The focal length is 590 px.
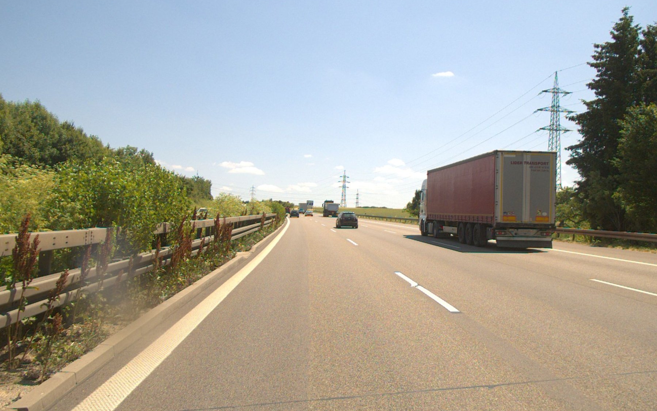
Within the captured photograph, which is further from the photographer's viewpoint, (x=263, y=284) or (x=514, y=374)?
(x=263, y=284)

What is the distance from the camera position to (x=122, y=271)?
808 cm

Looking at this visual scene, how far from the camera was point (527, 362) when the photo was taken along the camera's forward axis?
618 cm

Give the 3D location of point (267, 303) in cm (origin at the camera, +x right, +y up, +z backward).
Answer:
(-101, -157, -986)

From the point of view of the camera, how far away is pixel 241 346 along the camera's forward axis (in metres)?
6.80

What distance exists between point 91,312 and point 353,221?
44.5 meters

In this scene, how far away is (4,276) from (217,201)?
24055 mm

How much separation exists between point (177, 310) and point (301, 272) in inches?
259

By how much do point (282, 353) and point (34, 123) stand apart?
65233 millimetres

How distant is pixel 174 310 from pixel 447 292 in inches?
214

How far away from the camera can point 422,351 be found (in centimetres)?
661

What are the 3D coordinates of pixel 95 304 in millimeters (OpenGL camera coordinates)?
(-2710, -1095, -6899)

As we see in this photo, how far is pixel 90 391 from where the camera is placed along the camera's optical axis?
503 centimetres

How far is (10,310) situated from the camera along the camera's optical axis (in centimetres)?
521

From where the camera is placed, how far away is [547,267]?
17.3 m

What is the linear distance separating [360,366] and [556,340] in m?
2.88

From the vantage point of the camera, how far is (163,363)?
237 inches

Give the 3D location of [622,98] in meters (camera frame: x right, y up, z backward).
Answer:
(18.98, 6.61, -38.01)

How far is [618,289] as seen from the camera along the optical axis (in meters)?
13.4

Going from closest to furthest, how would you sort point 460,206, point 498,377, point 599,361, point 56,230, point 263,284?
point 498,377 < point 599,361 < point 56,230 < point 263,284 < point 460,206

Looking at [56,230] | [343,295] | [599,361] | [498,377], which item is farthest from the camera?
[343,295]

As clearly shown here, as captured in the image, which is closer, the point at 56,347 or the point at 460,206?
the point at 56,347

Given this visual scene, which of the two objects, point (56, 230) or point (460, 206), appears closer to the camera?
point (56, 230)
